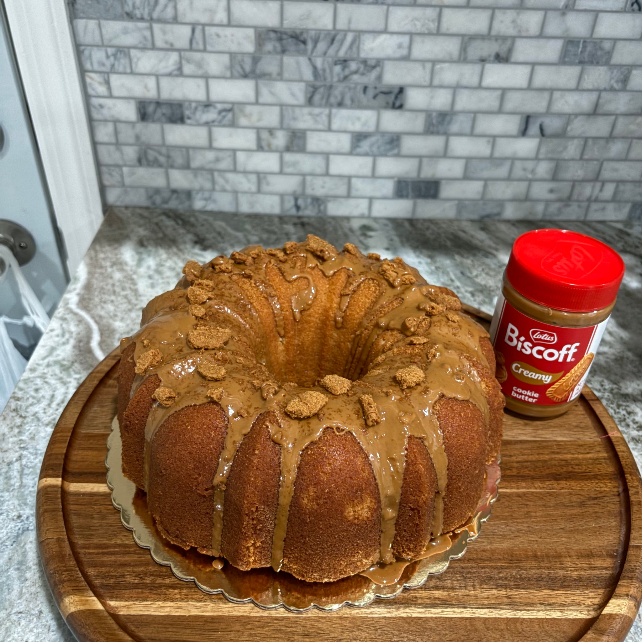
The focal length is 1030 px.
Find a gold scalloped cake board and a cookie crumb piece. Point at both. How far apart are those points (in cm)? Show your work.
Gold scalloped cake board: at (268, 578), depth ≈ 64.5 cm
Cookie crumb piece: at (208, 338), depth ≈ 67.7 cm
Gap across the image ≈ 15.6 cm
Depth gap = 67.7 − 64.5 = 3.2 cm
Total distance = √(gap across the image² + depth gap²) = √(15.6² + 3.2²) = 15.9 cm
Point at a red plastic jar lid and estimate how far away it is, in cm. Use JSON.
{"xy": [565, 270], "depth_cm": 70.1}
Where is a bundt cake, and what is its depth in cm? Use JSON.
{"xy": [307, 408], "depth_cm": 62.6}
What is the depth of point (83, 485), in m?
0.695
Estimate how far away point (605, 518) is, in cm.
69.0
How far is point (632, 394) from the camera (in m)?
0.853
